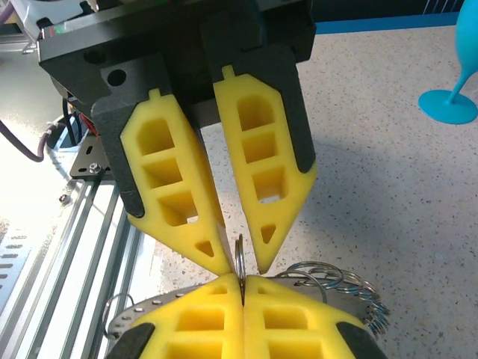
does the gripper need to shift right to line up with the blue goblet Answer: Yes
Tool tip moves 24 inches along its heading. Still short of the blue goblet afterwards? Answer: No
